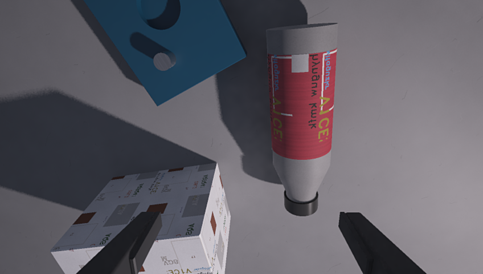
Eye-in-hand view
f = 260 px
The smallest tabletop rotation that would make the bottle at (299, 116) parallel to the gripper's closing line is 86°.
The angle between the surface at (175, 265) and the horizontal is 0°.
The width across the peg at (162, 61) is 1.2 cm.
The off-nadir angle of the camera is 25°.
